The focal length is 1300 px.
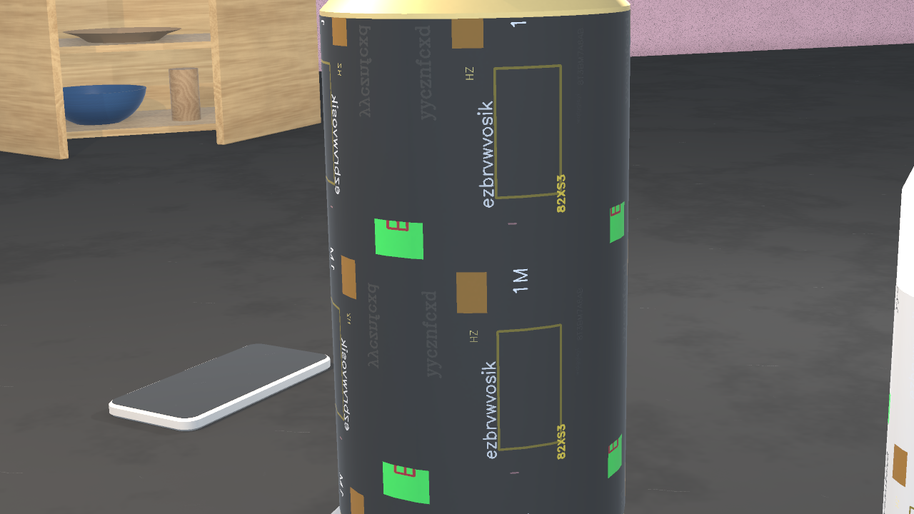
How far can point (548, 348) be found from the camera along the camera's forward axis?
0.864 feet

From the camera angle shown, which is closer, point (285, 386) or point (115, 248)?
point (285, 386)

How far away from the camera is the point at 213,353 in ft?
3.07

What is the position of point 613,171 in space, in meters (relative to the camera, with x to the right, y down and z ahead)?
(0.032, -0.018, 0.268)

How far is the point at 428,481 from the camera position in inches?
10.60

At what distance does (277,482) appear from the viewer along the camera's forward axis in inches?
27.60

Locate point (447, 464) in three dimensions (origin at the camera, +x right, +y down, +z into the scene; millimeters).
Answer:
(-2, 43, 267)

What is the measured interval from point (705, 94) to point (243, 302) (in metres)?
1.71

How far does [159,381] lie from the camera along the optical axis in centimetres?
84.8

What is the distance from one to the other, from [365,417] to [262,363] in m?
0.62

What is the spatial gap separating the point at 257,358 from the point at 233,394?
77mm

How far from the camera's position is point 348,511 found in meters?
0.29

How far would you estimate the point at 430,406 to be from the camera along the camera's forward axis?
265 millimetres

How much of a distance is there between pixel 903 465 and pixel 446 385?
0.941ft

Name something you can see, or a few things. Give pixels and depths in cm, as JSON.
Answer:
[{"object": "phone", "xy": [218, 387], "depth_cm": 83.4}]

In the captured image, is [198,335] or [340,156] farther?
[198,335]

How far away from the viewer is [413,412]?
0.875 ft

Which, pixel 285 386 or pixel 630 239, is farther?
pixel 630 239
